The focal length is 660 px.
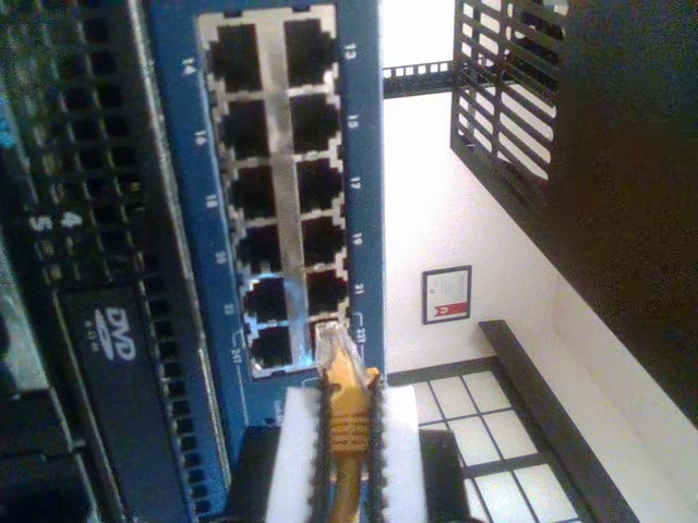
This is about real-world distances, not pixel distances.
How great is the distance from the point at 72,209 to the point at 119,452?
0.209ft

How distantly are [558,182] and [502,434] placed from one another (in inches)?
105.22

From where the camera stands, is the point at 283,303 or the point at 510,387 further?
the point at 510,387

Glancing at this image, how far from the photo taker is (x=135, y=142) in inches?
4.85

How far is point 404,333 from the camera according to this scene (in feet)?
10.400

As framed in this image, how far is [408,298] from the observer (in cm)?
309.9

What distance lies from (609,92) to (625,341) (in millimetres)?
127

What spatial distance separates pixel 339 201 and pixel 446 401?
10.005 ft

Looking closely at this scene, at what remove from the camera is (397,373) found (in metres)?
3.254

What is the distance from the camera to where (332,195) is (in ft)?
0.493

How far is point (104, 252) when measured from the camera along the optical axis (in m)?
0.132

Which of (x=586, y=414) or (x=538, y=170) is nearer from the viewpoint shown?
(x=538, y=170)

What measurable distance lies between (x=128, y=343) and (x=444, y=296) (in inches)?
119.14

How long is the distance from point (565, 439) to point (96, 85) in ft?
9.583

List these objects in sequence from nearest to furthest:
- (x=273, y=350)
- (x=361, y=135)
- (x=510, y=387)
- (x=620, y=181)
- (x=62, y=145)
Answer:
(x=62, y=145), (x=361, y=135), (x=273, y=350), (x=620, y=181), (x=510, y=387)

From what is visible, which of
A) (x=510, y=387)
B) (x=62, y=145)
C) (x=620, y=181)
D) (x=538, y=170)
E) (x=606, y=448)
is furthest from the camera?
(x=510, y=387)

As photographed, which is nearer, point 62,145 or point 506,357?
point 62,145

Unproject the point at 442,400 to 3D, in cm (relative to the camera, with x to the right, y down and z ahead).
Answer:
(39.7, 66.1, 310.3)

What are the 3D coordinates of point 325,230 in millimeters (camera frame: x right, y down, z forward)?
(-7, -7, 155)

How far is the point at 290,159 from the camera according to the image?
0.470 ft

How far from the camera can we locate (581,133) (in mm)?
371

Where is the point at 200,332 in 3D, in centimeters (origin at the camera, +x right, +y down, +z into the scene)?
(-3.6, 1.7, 15.3)

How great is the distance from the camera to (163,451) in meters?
0.161
